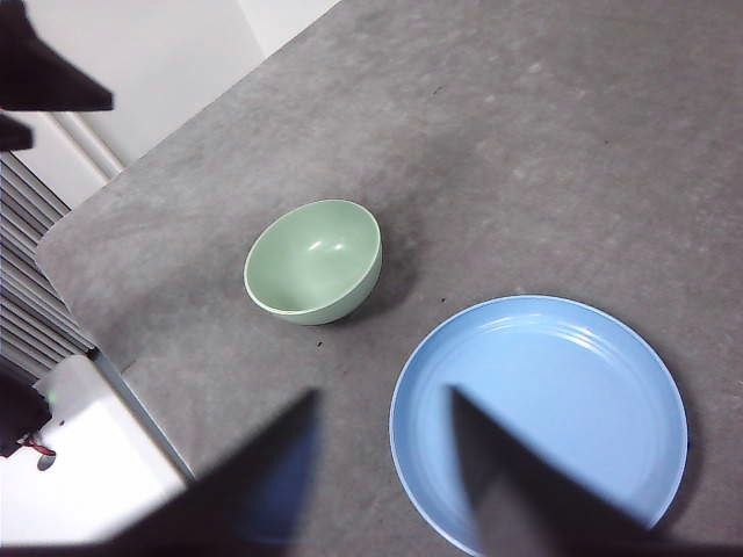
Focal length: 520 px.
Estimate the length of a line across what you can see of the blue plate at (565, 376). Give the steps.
Physical span: about 20.0 cm
Edge pixels: (391, 442), (679, 395)
Apparent span = sqrt((679 - 391)^2 + (442 - 395)^2) = 292 px
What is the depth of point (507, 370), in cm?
41.5
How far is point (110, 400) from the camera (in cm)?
51.9
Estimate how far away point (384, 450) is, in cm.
41.1
